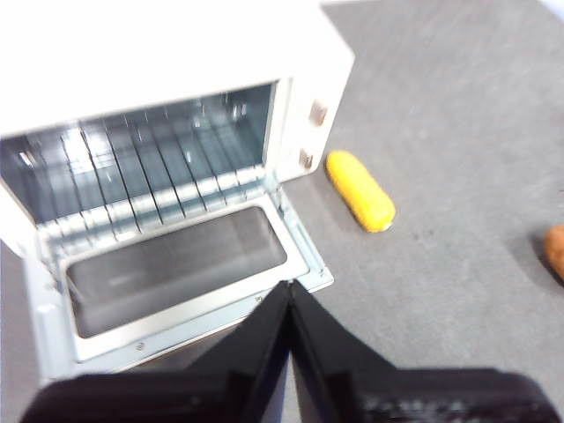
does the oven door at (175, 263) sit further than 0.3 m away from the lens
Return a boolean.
true
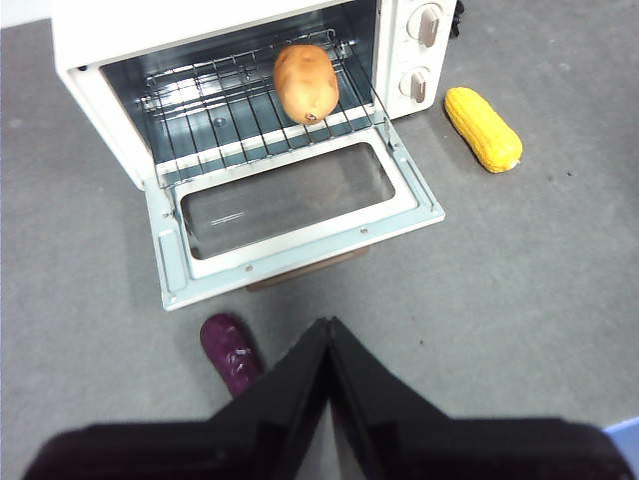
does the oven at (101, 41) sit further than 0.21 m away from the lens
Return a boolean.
true
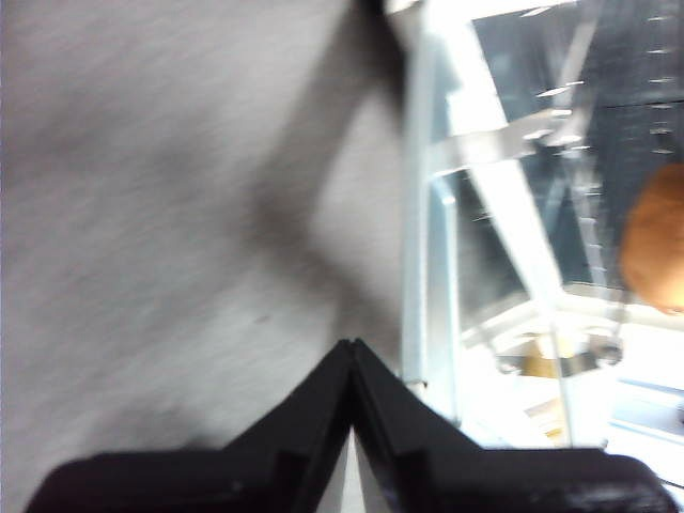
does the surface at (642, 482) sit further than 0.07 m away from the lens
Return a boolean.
false
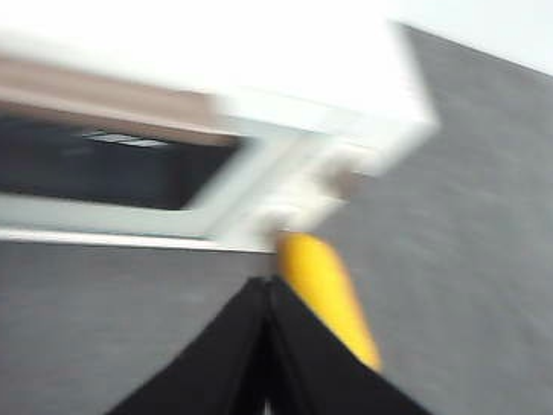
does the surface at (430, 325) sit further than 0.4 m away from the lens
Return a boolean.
true
